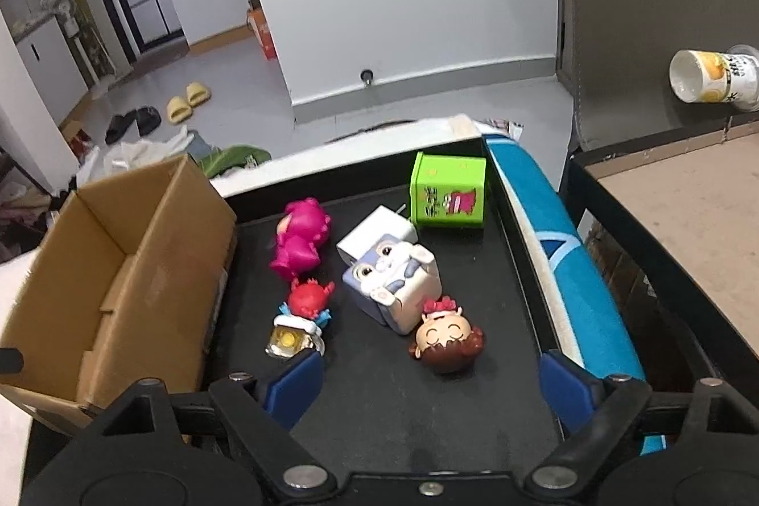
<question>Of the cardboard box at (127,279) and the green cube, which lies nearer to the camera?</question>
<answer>the cardboard box</answer>
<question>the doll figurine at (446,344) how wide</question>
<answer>39 millimetres</answer>
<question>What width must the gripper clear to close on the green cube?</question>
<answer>52 millimetres</answer>
